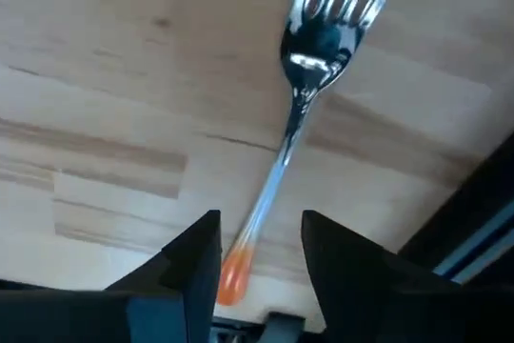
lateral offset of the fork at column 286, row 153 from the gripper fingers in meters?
right: 0.012
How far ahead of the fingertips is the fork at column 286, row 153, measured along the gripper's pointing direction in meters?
0.029
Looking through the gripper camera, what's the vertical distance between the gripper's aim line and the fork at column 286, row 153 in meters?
up: 0.017
